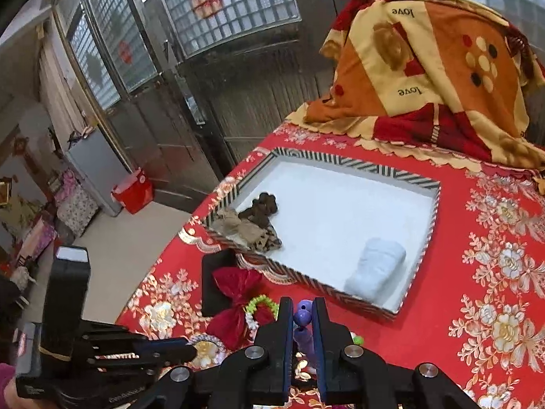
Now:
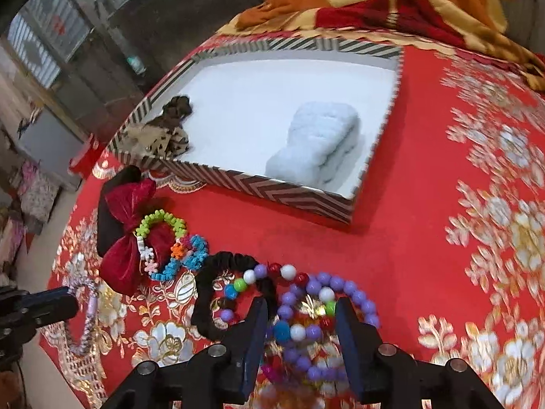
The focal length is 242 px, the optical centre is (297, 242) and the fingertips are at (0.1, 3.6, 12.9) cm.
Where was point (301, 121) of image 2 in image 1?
[369, 255]
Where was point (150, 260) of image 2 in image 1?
[255, 330]
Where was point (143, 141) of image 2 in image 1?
[245, 234]
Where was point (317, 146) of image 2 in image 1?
[379, 278]
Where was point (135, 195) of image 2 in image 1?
[243, 280]
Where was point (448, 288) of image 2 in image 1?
[445, 363]
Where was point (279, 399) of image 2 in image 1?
out of view
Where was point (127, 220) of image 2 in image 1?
[234, 297]
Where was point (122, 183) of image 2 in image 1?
[226, 264]
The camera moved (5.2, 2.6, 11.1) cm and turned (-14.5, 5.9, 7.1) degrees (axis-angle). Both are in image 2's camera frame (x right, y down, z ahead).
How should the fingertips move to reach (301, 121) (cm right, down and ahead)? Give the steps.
In image 1: (369, 255)
Lens distortion: too large to triangulate
Estimated depth ≈ 16.6 cm
Right of the camera ≈ 0.3 cm
Down from the camera ≈ -9.1 cm
From the fingertips = (right, down, depth) - fingertips = (0.3, -9.1, 16.6) - (0.1, 3.6, 12.9) = (0.2, -12.7, 3.7) cm
Between the fingers? no
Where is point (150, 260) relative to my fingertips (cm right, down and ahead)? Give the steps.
In image 1: (255, 330)
Lens distortion: too large to triangulate
Estimated depth ≈ 17.2 cm
Right of the camera ≈ -12.0 cm
Down from the camera ≈ 1.5 cm
From the fingertips = (right, down, depth) - fingertips = (-12.0, 1.5, 17.2) - (0.1, 3.6, 12.9) = (-12.1, -2.1, 4.3) cm
Between the fingers? no
